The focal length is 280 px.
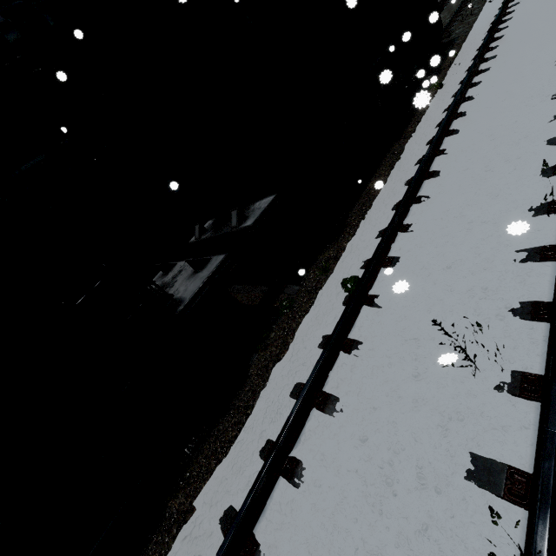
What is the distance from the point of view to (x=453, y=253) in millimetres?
3678

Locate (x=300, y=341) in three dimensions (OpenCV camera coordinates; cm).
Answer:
(35, 101, 438)

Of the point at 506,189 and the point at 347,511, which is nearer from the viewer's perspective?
the point at 347,511

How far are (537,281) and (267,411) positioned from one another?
3.40 metres

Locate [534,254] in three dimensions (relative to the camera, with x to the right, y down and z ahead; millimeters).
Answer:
(2745, -246, 2973)

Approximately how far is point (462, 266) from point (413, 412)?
1915 mm

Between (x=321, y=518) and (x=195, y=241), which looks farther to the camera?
(x=195, y=241)

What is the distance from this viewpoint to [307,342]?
4219 millimetres

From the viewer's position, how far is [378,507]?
90.6 inches

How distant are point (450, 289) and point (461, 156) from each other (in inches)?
127

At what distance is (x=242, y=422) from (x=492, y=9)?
1699 centimetres

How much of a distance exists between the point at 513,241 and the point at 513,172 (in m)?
1.50

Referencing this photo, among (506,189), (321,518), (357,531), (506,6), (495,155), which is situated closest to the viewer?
(357,531)

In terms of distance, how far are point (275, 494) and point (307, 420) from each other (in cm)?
77

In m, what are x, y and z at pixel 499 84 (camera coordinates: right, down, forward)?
(4.91, -4.27, 6.14)

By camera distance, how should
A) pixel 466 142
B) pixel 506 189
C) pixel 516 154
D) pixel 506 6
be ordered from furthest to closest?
1. pixel 506 6
2. pixel 466 142
3. pixel 516 154
4. pixel 506 189

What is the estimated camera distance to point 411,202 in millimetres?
4949

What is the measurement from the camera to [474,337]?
2.63 metres

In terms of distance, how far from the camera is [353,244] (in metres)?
5.38

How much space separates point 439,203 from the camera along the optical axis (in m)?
4.54

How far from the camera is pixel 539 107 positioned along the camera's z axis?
15.6 feet

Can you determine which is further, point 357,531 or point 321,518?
point 321,518

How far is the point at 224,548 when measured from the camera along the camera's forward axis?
2596 millimetres
